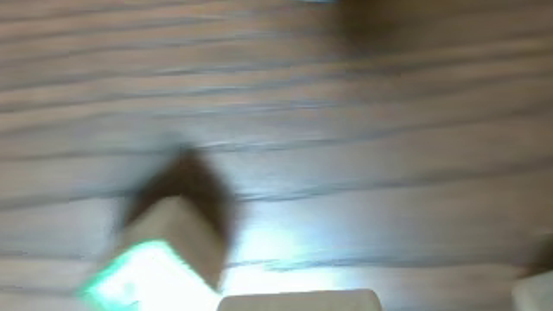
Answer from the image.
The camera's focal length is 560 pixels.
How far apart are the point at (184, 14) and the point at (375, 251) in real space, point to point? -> 9.5 cm
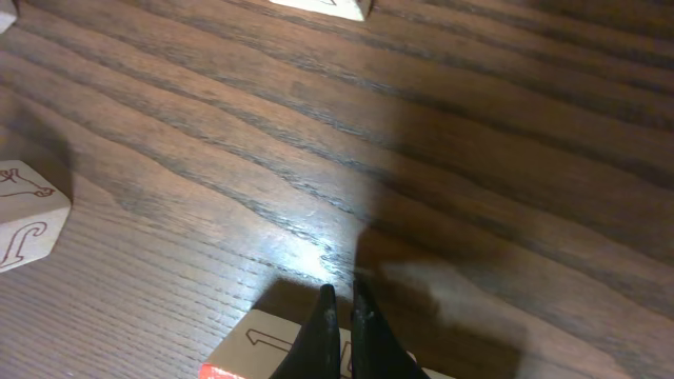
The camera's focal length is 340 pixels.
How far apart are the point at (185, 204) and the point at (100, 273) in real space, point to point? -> 5.1 cm
